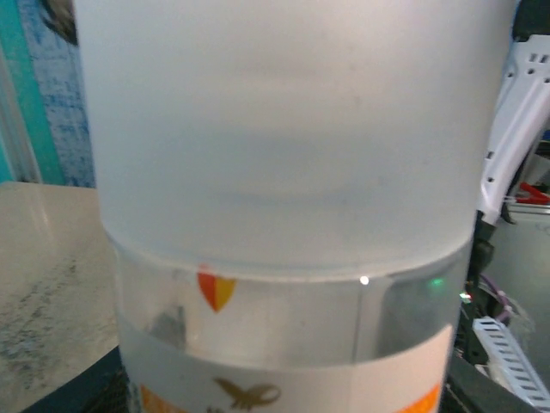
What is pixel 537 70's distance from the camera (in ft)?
1.095

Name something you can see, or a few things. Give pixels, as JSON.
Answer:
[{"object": "short clear plastic bottle", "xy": [284, 344]}]

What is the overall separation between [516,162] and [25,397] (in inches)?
21.00

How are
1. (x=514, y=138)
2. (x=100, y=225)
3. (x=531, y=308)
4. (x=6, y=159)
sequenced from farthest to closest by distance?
(x=6, y=159) > (x=100, y=225) > (x=531, y=308) > (x=514, y=138)

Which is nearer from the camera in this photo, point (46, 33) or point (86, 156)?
point (46, 33)

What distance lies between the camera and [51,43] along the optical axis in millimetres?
616

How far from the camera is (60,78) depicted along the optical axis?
64.5 cm

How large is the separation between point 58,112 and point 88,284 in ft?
1.389

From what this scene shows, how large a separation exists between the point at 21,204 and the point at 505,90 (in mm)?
764

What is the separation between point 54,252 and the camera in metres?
0.496

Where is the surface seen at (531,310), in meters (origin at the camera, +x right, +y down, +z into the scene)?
(0.357, 0.144, 0.465)

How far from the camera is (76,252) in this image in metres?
0.502

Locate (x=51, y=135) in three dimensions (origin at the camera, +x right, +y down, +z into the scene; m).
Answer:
(-0.475, -0.151, 0.702)

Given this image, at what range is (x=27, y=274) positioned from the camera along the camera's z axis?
0.452 m

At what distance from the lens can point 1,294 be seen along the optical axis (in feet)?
1.373

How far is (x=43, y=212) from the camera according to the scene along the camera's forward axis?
1.933 feet

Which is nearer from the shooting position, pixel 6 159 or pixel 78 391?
pixel 78 391
